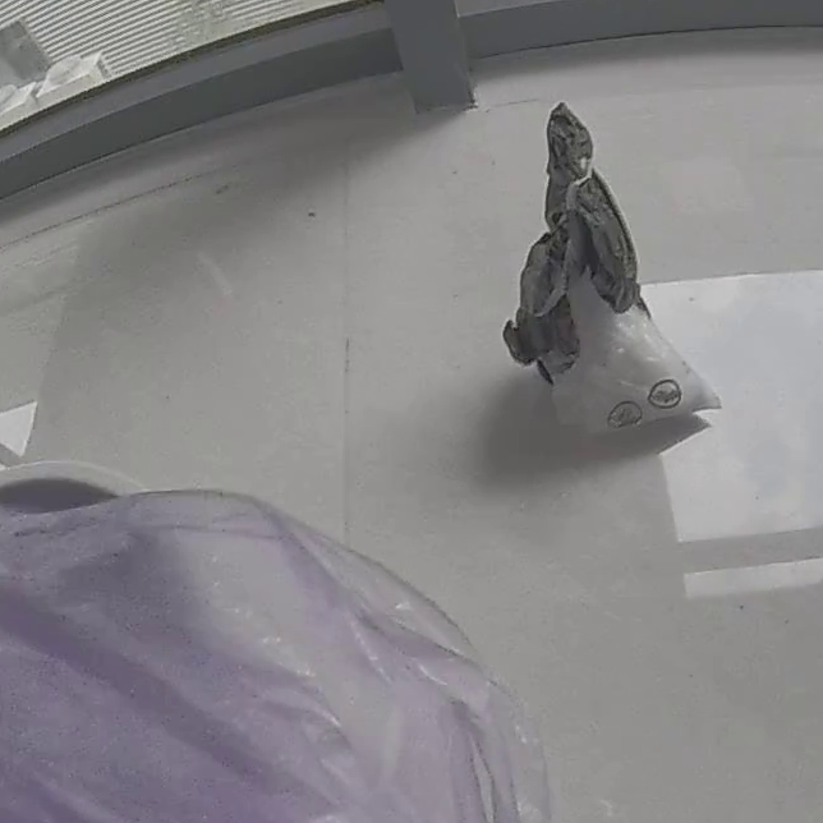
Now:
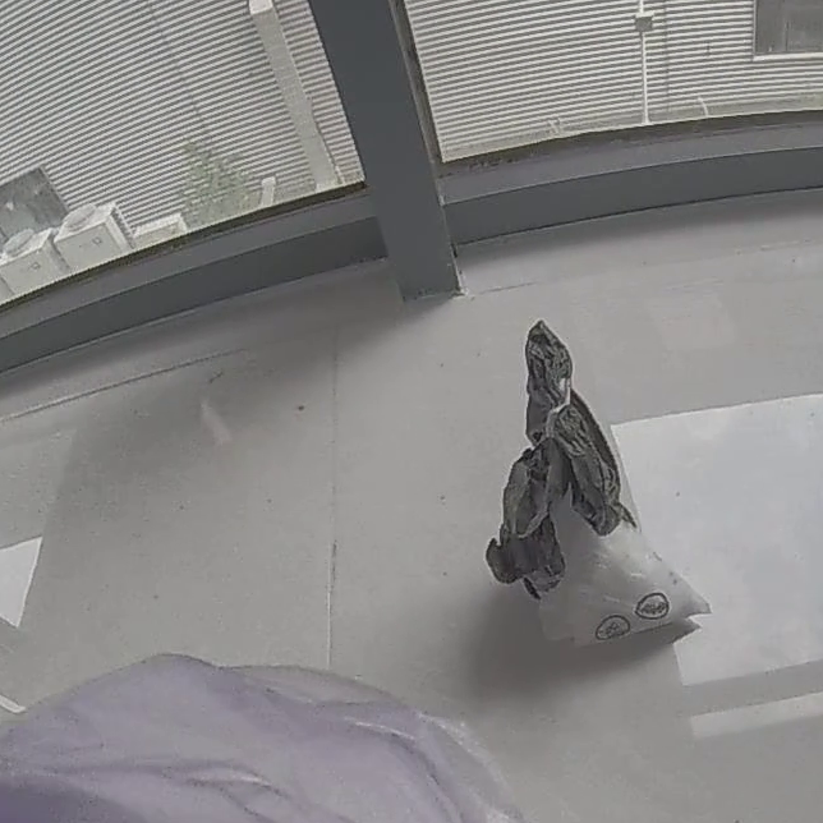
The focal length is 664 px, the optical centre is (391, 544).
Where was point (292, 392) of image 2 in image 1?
[302, 201]
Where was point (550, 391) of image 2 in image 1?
[571, 169]
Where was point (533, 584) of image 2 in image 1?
[547, 366]
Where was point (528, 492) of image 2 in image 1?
[546, 271]
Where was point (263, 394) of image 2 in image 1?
[273, 203]
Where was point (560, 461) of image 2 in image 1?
[580, 235]
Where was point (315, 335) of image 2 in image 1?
[325, 146]
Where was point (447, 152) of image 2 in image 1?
out of view
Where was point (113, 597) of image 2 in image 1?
[123, 402]
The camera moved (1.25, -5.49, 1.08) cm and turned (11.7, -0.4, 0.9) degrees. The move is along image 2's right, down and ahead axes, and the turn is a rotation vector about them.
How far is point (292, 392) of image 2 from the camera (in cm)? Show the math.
Same point in image 1: (302, 201)
Lens distortion: too large to triangulate
Depth by eye: about 66.2 cm
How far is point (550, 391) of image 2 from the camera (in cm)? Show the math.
Same point in image 1: (571, 169)
Lens distortion: too large to triangulate
Depth by eye: about 36.4 cm
